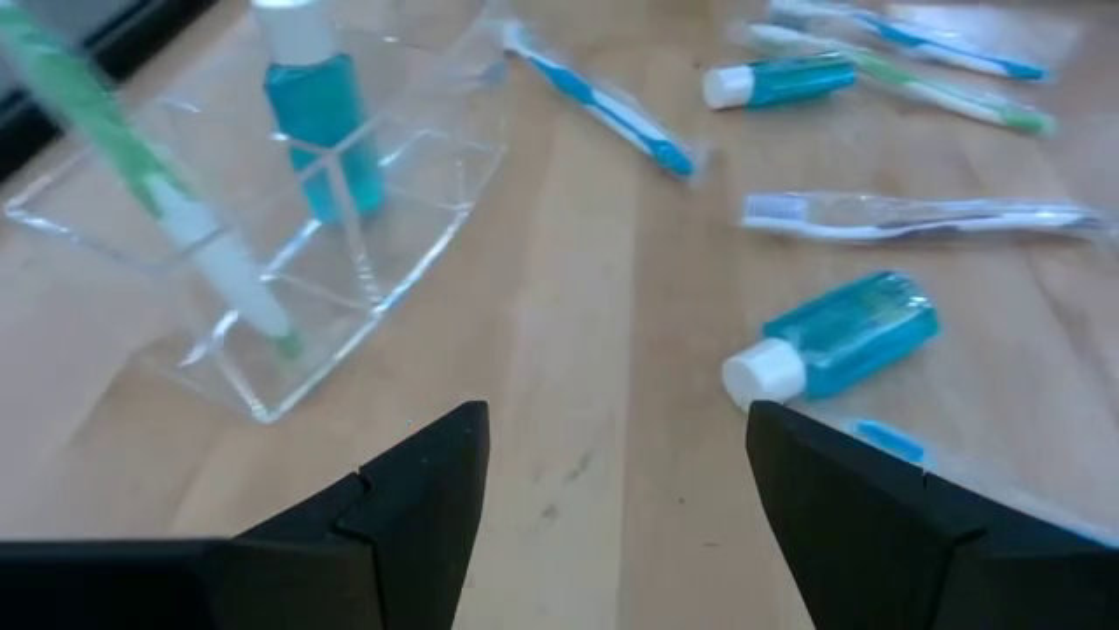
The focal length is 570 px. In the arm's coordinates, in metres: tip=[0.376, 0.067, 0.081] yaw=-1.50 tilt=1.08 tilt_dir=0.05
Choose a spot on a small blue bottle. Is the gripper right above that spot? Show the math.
Small blue bottle: at (324, 132)
Where the gripper would land: (585, 568)
Offset right in the picture: about -0.103 m
Offset up in the picture: about 0.141 m
Picture right, in the arm's axes = (cos(yaw), sin(yaw)) = (cos(-1.50), sin(-1.50)) = (0.071, -0.997)
Picture up, in the arm's axes = (-sin(yaw), cos(yaw)) = (0.997, 0.071)
Move = offset right * picture right + offset up * picture up = -0.103 * (0.071, -0.997) + 0.141 * (0.997, 0.071) = (0.133, 0.113) m
Goal = tip + move = (0.376, 0.067) + (0.133, 0.113) = (0.509, 0.180) m
Distance to move = sqrt(0.133^2 + 0.113^2) = 0.175 m
Lined up (within 0.02 m)? 0.175 >= 0.02, so no
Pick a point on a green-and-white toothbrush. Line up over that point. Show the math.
Green-and-white toothbrush: at (158, 195)
Where the gripper would land: (585, 568)
Offset right in the picture: about -0.134 m
Offset up in the picture: about 0.082 m
Picture right, in the arm's axes = (cos(yaw), sin(yaw)) = (cos(-1.50), sin(-1.50)) = (0.071, -0.997)
Picture up, in the arm's axes = (-sin(yaw), cos(yaw)) = (0.997, 0.071)
Move = offset right * picture right + offset up * picture up = -0.134 * (0.071, -0.997) + 0.082 * (0.997, 0.071) = (0.072, 0.139) m
Goal = tip + move = (0.376, 0.067) + (0.072, 0.139) = (0.448, 0.206) m
Distance to move = sqrt(0.072^2 + 0.139^2) = 0.157 m
Lined up to begin with (within 0.02 m)? 0.157 >= 0.02, so no
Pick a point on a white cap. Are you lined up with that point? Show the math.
White cap: at (764, 373)
Where the gripper would land: (585, 568)
Offset right in the picture: about 0.061 m
Offset up in the picture: about 0.059 m
Picture right, in the arm's axes = (cos(yaw), sin(yaw)) = (cos(-1.50), sin(-1.50)) = (0.071, -0.997)
Picture up, in the arm's axes = (-sin(yaw), cos(yaw)) = (0.997, 0.071)
Move = offset right * picture right + offset up * picture up = 0.061 * (0.071, -0.997) + 0.059 * (0.997, 0.071) = (0.063, -0.057) m
Goal = tip + move = (0.376, 0.067) + (0.063, -0.057) = (0.439, 0.010) m
Distance to move = sqrt(0.063^2 + (-0.057)^2) = 0.085 m
Lined up (within 0.02 m)? 0.085 >= 0.02, so no
